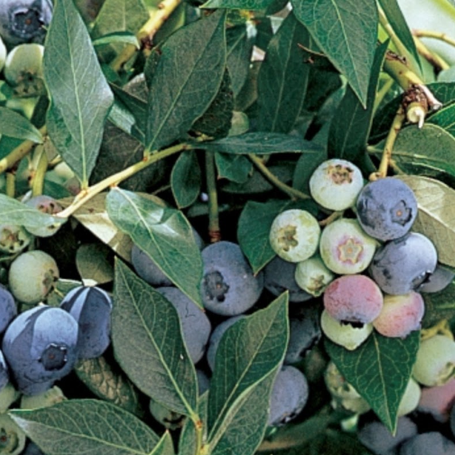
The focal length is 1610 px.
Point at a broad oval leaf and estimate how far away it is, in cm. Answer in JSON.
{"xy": [150, 343], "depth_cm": 35.4}
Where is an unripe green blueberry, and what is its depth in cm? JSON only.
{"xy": [4, 236], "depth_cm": 36.0}
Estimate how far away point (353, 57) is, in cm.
34.4
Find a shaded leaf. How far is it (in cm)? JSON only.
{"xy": [89, 435], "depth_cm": 35.2}
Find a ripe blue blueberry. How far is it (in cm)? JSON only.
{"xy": [40, 347], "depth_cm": 35.3}
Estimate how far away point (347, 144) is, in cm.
37.6
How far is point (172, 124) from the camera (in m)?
0.372
